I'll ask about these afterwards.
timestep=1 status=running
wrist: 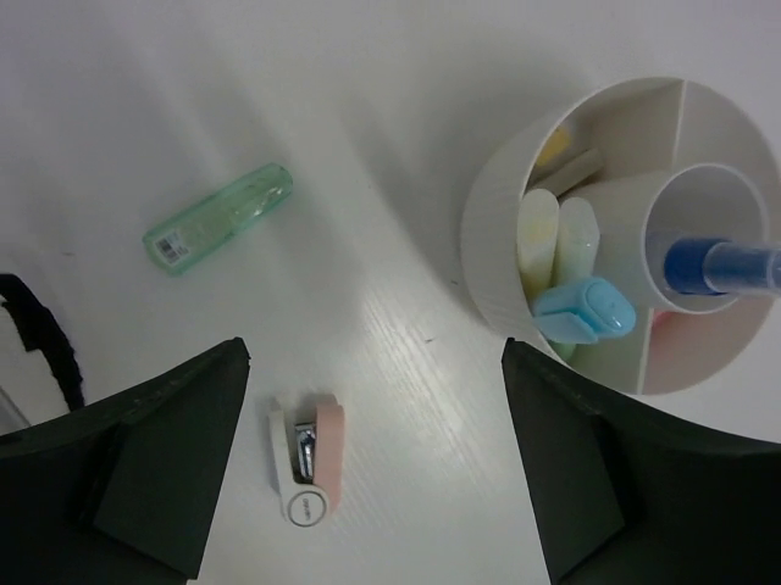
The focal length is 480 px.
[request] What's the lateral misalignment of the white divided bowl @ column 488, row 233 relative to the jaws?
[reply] 5.2cm right
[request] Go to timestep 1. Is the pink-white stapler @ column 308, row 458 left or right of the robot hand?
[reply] left
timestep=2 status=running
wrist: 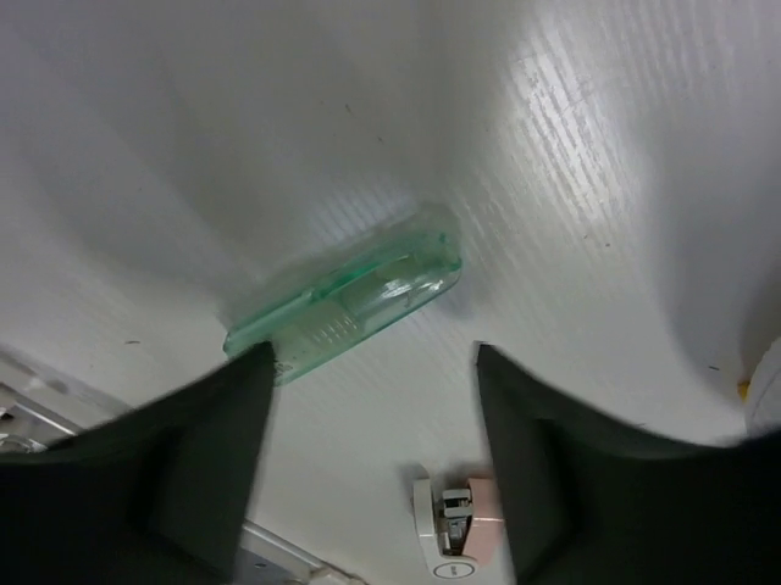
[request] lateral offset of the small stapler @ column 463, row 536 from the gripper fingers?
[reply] 3.9cm right
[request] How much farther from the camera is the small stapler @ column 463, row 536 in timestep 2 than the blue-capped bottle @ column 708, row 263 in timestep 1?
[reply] 5.4cm
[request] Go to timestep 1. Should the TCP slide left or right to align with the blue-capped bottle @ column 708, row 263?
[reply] right
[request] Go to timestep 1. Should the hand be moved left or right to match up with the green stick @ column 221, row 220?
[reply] left
